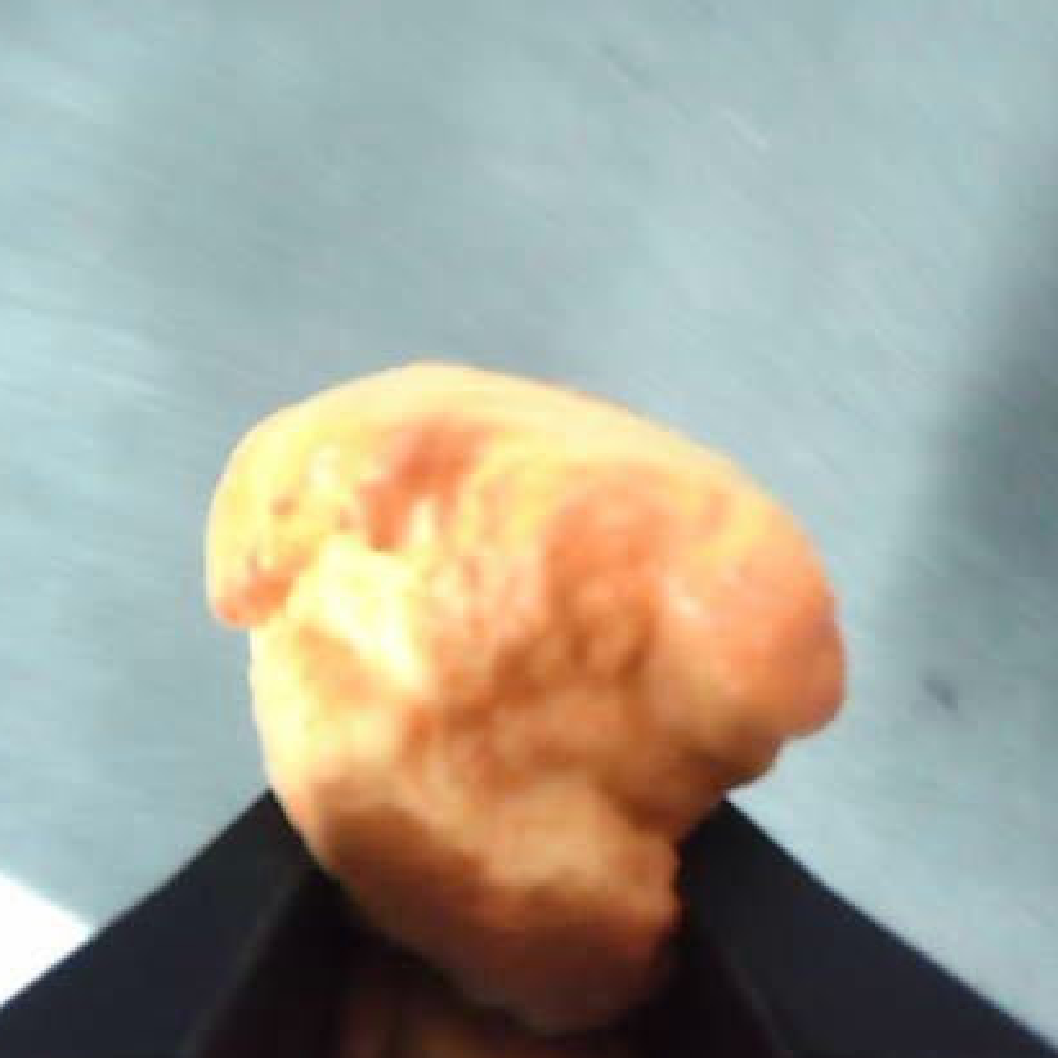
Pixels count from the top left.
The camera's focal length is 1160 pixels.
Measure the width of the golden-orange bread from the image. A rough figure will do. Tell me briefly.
Measured across, the golden-orange bread comes to 4 cm.
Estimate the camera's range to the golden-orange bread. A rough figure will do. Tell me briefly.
The z-distance from the camera to the golden-orange bread is 8 cm.
